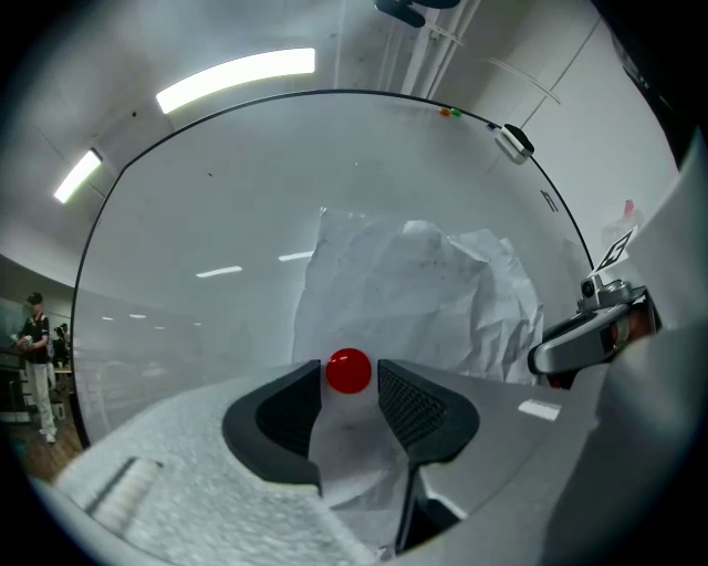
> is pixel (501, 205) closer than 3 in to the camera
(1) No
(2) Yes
(1)
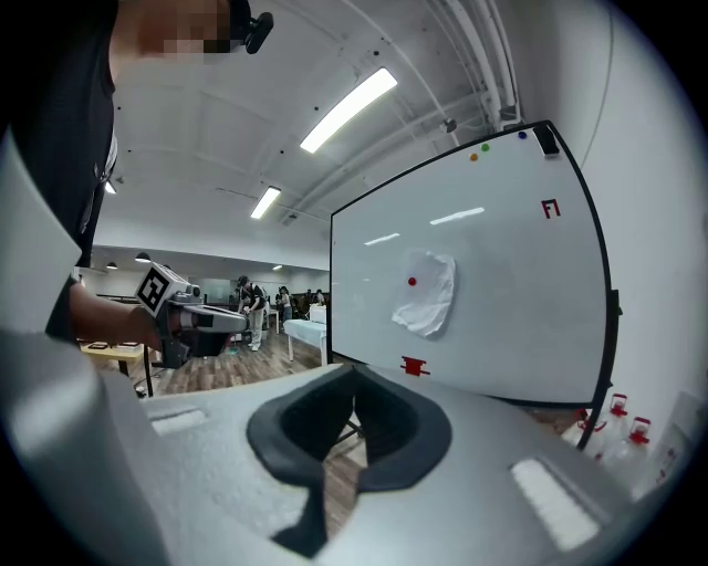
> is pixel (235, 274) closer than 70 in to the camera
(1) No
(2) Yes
(1)
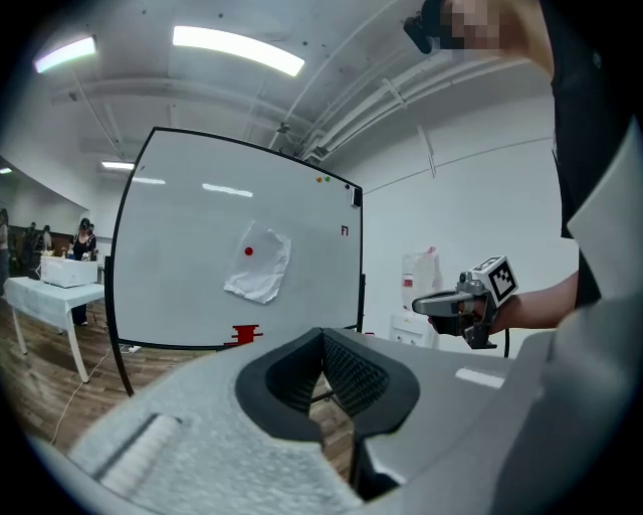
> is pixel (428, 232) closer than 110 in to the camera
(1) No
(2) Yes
(2)
